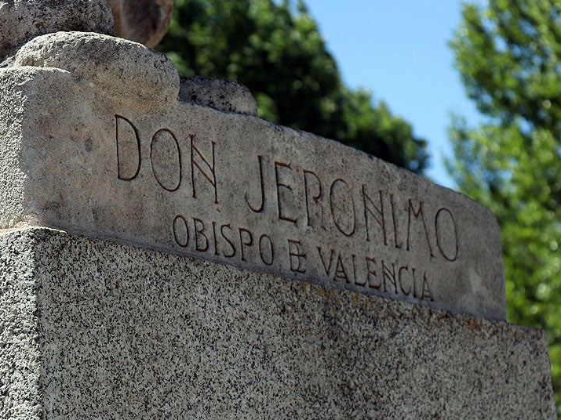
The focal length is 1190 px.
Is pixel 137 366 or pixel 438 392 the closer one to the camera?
pixel 137 366

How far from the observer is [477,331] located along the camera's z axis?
387 cm

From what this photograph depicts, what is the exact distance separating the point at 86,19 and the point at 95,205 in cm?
53

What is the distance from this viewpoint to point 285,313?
10.3 ft

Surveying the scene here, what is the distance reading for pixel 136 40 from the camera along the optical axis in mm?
4130

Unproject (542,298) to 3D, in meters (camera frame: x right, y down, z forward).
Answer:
(2.99, 1.02, 13.74)

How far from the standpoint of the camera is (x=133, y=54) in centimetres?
286

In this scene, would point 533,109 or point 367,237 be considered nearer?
point 367,237

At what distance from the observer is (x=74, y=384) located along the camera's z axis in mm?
2529

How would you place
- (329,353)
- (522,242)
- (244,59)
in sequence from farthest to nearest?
1. (244,59)
2. (522,242)
3. (329,353)

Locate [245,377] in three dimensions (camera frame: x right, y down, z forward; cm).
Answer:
(-9, 42, 296)

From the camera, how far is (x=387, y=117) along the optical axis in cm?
1772

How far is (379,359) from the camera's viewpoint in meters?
3.41

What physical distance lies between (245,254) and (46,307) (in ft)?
2.56

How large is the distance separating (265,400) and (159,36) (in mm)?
1657

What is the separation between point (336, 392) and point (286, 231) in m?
0.47

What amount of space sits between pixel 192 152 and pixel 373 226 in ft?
2.57

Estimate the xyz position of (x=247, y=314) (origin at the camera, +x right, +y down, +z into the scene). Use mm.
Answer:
(-84, 266, 3024)

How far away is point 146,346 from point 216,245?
450 mm

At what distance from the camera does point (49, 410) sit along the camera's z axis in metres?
2.45

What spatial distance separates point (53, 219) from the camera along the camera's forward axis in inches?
105

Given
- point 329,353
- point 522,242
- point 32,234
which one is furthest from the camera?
point 522,242
